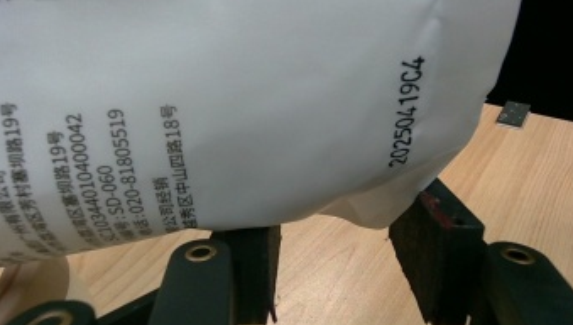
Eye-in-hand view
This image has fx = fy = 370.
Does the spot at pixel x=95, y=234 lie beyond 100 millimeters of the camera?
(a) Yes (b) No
(b)
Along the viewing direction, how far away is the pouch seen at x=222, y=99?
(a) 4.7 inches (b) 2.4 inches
(b)
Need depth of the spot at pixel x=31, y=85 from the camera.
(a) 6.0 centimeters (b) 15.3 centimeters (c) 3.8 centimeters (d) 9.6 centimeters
(a)
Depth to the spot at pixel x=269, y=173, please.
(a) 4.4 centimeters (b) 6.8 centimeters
(b)
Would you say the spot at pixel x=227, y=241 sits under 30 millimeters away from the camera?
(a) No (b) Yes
(a)
